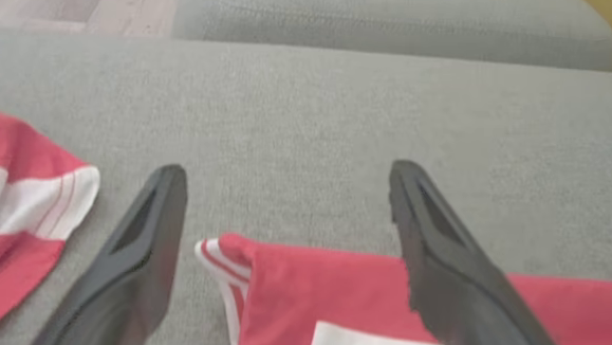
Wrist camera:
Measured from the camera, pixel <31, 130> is 241 millimeters away.
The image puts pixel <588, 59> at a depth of 645 millimeters.
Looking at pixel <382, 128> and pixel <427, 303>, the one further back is pixel <382, 128>.
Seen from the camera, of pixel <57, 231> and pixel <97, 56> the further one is pixel <97, 56>.
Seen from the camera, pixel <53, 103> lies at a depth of 303 millimeters.
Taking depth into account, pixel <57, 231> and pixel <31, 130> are 56 millimeters apart.
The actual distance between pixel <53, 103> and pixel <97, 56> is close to 73 millimeters.
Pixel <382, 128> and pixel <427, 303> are 238 millimeters apart.
